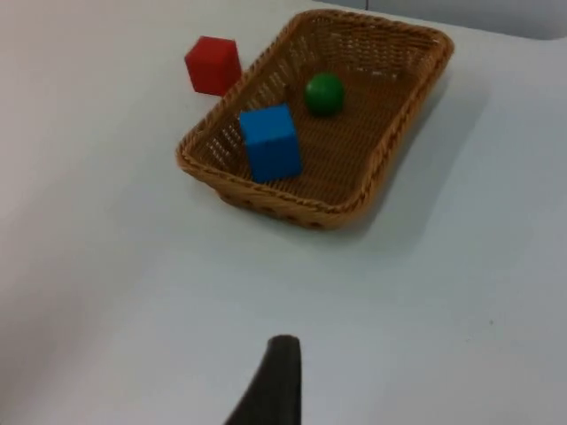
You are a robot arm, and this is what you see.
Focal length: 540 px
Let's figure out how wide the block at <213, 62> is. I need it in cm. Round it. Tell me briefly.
Roughly 7 cm.
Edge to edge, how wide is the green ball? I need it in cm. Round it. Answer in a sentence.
My estimate is 4 cm.
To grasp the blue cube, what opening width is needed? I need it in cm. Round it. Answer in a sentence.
I'd put it at 5 cm.
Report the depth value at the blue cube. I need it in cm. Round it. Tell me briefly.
Depth: 51 cm.
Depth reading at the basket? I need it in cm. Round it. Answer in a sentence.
It's 63 cm away.
